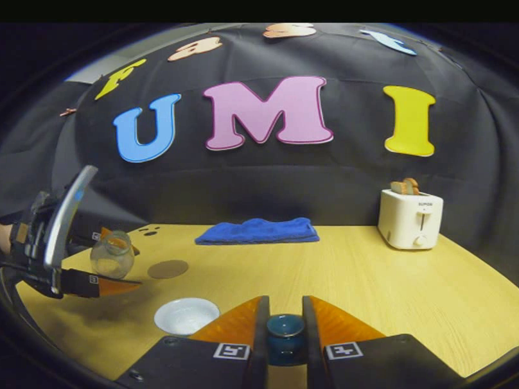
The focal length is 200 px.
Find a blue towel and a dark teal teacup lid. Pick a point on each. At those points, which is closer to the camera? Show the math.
Blue towel: pixel (259, 231), depth ≈ 62.3 cm
Dark teal teacup lid: pixel (284, 324), depth ≈ 10.2 cm
Depths: 10.2 < 62.3
Answer: dark teal teacup lid
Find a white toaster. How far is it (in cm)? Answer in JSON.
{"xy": [410, 212], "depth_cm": 41.3}
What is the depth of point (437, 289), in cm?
28.0
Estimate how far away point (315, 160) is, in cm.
58.3
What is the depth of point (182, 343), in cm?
6.6
